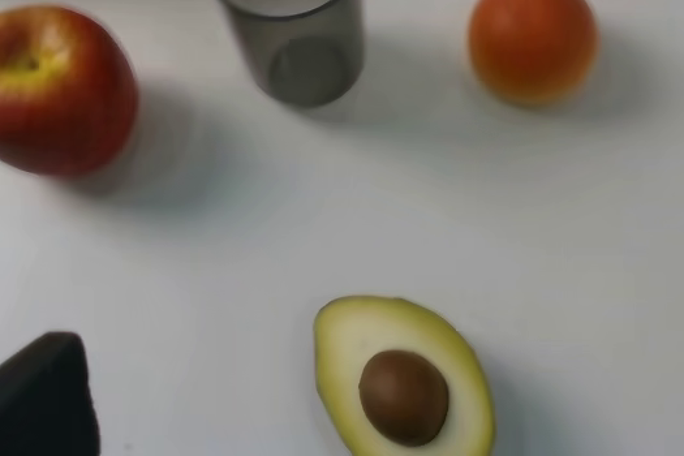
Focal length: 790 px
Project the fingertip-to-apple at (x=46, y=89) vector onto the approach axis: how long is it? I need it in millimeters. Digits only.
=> 228
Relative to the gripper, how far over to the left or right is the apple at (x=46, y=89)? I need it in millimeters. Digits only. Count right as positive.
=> -136
